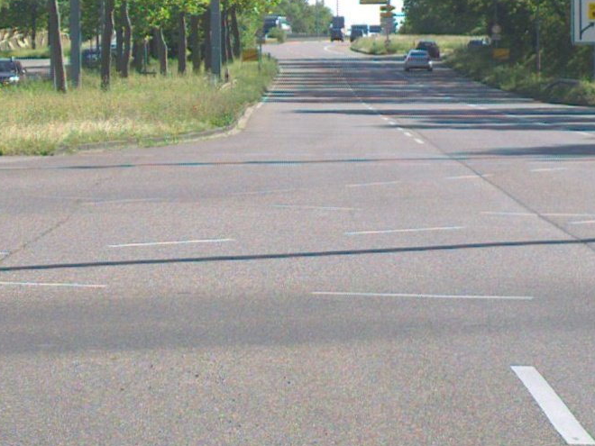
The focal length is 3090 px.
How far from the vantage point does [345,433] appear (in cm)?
1303

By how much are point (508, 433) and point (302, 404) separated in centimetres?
129

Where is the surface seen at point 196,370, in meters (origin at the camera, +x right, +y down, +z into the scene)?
(-0.51, 0.73, 15.51)

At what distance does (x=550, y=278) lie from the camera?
857 inches

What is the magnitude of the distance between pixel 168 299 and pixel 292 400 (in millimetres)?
5668

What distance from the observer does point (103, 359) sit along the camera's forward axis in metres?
16.0

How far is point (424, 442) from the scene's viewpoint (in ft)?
41.8

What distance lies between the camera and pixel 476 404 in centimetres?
1414

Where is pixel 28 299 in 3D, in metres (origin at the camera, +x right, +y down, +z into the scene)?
(-1.71, 0.49, 19.62)

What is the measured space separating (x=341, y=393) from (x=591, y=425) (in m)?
1.53

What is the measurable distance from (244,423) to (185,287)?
743 centimetres

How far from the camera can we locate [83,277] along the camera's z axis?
843 inches

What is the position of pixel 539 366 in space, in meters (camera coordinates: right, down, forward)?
(1.23, 0.72, 15.81)

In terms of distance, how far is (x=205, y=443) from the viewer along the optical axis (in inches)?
497

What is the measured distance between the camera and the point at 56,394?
14306 mm

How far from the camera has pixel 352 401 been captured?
46.2ft
